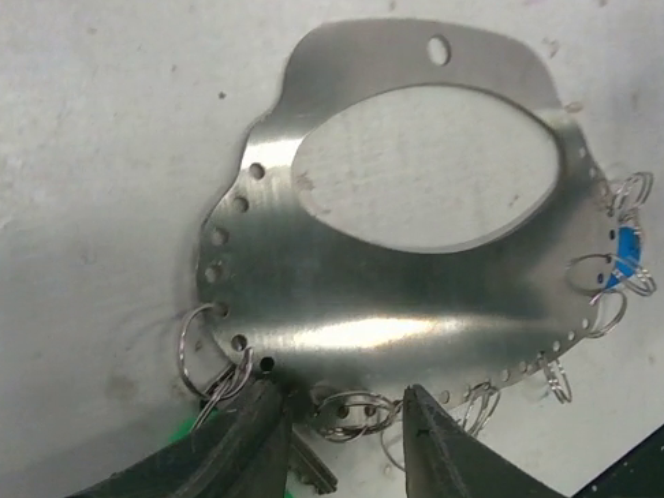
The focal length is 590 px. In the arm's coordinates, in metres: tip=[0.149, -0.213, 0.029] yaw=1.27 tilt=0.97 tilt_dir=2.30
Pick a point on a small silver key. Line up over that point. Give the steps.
Small silver key: pixel (306, 463)
Spot straight below the gripper: (301, 381)
Gap right in the picture ≈ 0.002 m
Gap up in the picture ≈ -0.024 m
Picture right, in the arm's axes = (cos(yaw), sin(yaw)) = (cos(1.27), sin(1.27)) = (0.296, 0.955)
Picture up, in the arm's axes = (-sin(yaw), cos(yaw)) = (-0.955, 0.296)
Move = gap right * picture right + gap up * picture up = 0.002 * (0.296, 0.955) + (-0.024) * (-0.955, 0.296) = (0.024, -0.005) m
New position = tip + move = (0.149, -0.213) + (0.024, -0.005) = (0.173, -0.218) m
Length of the move = sqrt(0.024^2 + (-0.005)^2) = 0.025 m
Lined up before moving (within 0.02 m)? 0.025 >= 0.02, so no
